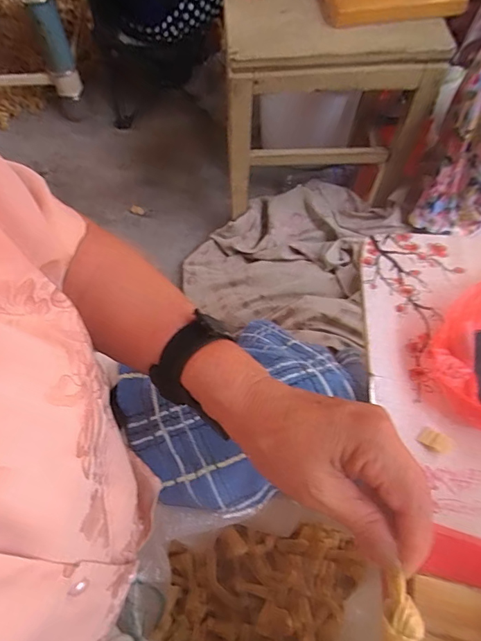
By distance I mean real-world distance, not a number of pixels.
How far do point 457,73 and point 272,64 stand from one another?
1.006 m

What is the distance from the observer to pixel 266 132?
1256 mm

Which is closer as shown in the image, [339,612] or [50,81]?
[339,612]

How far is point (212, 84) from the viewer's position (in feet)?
4.401

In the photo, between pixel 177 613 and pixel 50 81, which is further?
pixel 50 81

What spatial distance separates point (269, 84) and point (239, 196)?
259mm

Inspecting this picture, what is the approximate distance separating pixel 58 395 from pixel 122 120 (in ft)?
4.652

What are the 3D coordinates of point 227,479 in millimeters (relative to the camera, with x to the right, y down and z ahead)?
(-14, 157, 397)

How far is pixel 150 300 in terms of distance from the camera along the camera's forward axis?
29.0 cm

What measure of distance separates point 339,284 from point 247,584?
1.970ft

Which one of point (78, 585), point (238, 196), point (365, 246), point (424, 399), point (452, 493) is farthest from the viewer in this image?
point (238, 196)

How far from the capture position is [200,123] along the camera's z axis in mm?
1333

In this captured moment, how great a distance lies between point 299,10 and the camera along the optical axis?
0.789m

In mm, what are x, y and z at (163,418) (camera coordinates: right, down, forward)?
(-76, 97, 397)

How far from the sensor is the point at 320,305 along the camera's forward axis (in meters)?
0.848

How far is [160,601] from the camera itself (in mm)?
469

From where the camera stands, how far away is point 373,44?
0.726 metres

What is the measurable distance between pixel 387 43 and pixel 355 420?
72.7cm

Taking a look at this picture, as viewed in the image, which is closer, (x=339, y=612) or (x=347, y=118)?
(x=339, y=612)

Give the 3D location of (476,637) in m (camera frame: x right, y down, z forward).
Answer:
(0.155, 0.212, 0.271)

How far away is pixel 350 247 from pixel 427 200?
173 mm

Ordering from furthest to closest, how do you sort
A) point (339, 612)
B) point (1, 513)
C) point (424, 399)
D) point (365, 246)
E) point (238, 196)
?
point (238, 196), point (339, 612), point (365, 246), point (424, 399), point (1, 513)

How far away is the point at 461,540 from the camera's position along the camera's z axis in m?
0.318
